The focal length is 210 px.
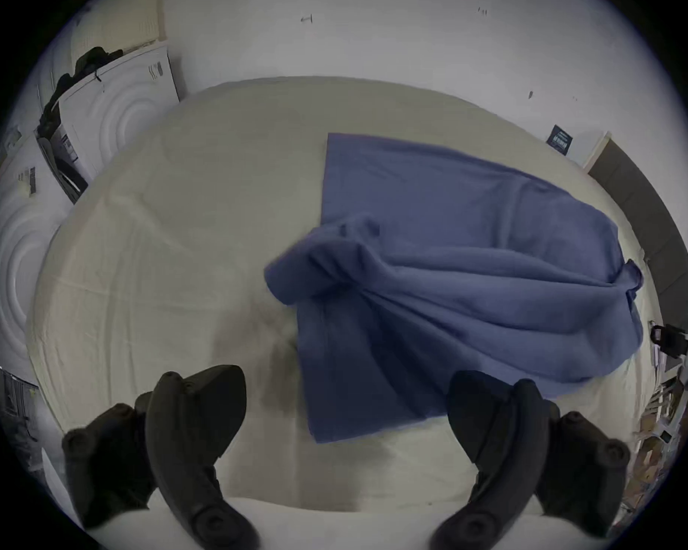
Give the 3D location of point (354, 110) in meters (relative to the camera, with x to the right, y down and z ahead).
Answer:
(0.018, -0.293, 0.302)

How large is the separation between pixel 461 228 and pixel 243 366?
211 millimetres

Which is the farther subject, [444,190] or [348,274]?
[444,190]

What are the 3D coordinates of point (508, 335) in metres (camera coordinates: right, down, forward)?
(0.130, 0.048, 0.131)

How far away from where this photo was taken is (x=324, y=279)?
13.7cm

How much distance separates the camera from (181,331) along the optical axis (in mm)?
117

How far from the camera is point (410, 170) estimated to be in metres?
0.21

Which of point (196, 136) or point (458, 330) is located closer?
point (458, 330)

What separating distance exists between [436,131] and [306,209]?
0.29m

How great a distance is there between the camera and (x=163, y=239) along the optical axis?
152 mm

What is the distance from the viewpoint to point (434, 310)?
13.1 cm

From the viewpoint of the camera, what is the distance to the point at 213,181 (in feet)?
0.62

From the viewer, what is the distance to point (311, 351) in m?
0.12

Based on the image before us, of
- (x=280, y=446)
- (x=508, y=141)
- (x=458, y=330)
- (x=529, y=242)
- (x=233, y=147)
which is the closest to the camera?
(x=280, y=446)

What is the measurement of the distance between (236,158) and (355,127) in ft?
0.56

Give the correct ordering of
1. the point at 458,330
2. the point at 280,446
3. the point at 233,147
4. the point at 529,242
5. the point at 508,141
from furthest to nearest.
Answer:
the point at 508,141 > the point at 233,147 > the point at 529,242 > the point at 458,330 > the point at 280,446

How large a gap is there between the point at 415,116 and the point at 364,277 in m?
0.38

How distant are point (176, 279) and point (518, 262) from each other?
28.8 centimetres

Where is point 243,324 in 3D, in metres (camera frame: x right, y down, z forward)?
(-0.065, 0.032, 0.125)

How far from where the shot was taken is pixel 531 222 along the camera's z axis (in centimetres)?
18.0

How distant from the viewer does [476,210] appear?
19.0 cm

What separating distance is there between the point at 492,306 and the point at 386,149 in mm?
202

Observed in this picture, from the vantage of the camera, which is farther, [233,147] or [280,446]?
[233,147]
